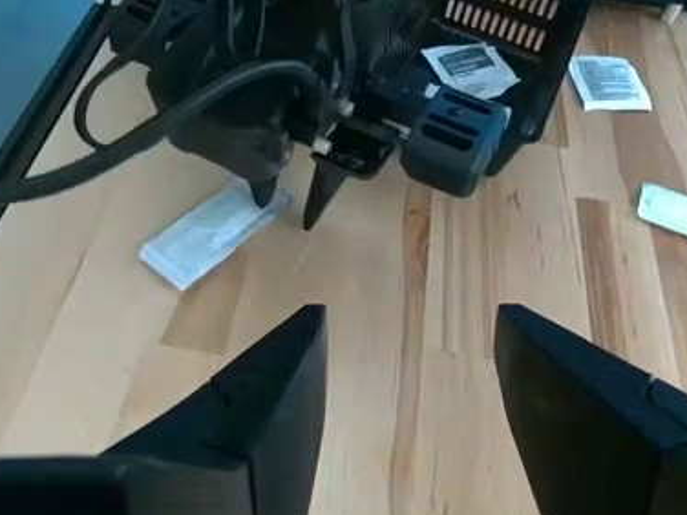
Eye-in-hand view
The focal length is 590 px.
To approach the white strip wrapper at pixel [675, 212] from its side facing toward the gripper, should you come in from the right or left, in the camera's view?
left
Would the white strip wrapper get closer to the centre if the camera's view shifted right?
yes
